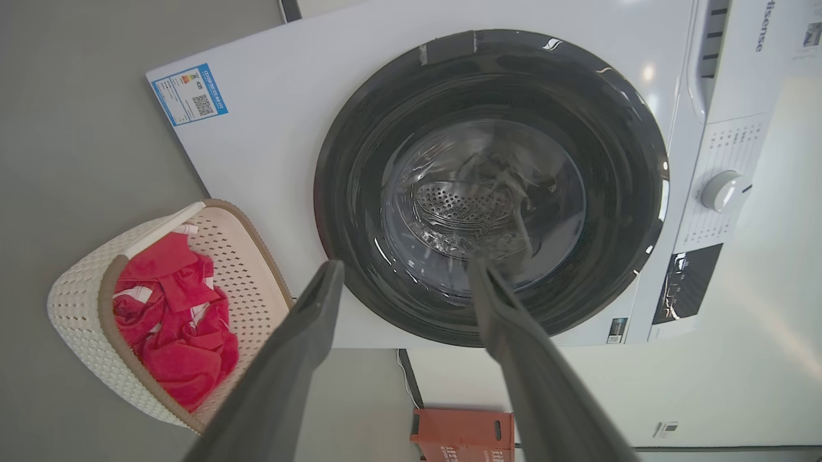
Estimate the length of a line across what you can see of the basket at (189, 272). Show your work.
True size ≈ 26.8 cm
Edges: (108, 385), (236, 208)
Apparent size = √((236 - 108)² + (385 - 208)²) = 218 px
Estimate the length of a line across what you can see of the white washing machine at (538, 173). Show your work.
True size ≈ 84.0 cm
Edges: (198, 173), (752, 173)
Apparent size = 752 - 198 = 554 px
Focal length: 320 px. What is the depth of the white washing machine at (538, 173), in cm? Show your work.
Distance = focal length · true size / apparent size = 320 · 84.0 / 554 = 48.5 cm
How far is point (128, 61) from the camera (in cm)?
45.3
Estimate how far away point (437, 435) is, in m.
2.164
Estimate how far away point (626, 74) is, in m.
0.374
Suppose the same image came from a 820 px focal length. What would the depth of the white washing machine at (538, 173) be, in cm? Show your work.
Distance = focal length · true size / apparent size = 820 · 84.0 / 554 = 124.3 cm
